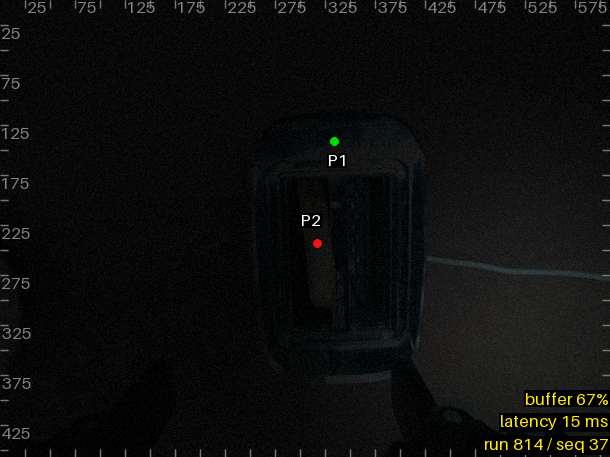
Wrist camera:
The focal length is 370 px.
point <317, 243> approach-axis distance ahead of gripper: 5.3 inches
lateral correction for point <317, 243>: right
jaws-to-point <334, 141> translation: 1.3 inches to the right; 4.6 inches up; 6.0 inches forward
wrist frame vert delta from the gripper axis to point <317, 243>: 1.3 inches up
